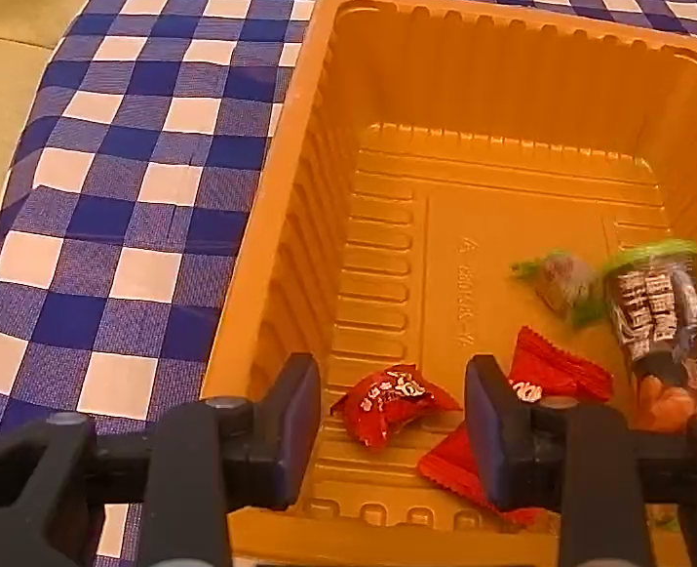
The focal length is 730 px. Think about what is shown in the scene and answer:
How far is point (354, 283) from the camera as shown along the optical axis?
30.7 cm

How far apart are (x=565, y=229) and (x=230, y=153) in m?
0.17

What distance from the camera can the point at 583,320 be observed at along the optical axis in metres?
0.29

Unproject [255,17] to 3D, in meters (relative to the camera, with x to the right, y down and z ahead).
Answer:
(-0.060, -0.166, 0.434)

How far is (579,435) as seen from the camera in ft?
0.31

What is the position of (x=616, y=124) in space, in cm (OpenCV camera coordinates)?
(14.1, -8.2, 35.8)

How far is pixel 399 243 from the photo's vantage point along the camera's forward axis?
1.058 feet

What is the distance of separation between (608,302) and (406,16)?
0.547 ft

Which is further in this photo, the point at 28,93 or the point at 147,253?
the point at 28,93

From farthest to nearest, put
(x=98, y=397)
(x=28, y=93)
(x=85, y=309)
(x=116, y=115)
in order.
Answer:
1. (x=28, y=93)
2. (x=116, y=115)
3. (x=85, y=309)
4. (x=98, y=397)

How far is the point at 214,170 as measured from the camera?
1.131 feet

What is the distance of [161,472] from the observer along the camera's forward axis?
0.08 metres

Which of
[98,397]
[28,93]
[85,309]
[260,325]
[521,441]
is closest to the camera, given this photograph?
[521,441]

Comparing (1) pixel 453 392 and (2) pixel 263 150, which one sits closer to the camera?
(1) pixel 453 392

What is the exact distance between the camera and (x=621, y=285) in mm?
281

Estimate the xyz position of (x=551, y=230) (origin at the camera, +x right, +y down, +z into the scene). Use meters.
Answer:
(0.095, -0.024, 0.332)

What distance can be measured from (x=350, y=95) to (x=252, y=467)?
27.2 cm

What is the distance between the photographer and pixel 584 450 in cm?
8.9

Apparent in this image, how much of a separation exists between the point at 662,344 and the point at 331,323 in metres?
0.13

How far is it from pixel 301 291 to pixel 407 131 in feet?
0.48

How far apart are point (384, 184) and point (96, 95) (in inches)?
6.66

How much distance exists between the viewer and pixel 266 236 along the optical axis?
23.6cm

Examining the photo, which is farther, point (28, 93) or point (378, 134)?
point (28, 93)
